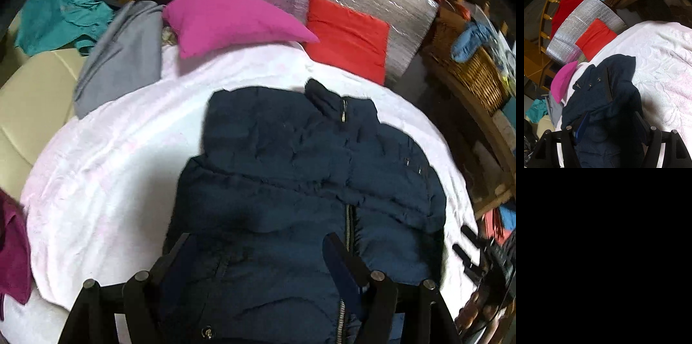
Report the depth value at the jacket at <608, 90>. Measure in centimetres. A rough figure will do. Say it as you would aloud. Twenty-one centimetres
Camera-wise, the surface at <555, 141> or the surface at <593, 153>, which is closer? The surface at <555, 141>
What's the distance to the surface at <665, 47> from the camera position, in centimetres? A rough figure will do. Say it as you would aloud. Eighteen centimetres
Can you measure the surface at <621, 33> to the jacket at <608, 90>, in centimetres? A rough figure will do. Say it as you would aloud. Fifty-seven centimetres
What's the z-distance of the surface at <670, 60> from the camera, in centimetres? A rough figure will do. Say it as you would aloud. Fifteen centimetres
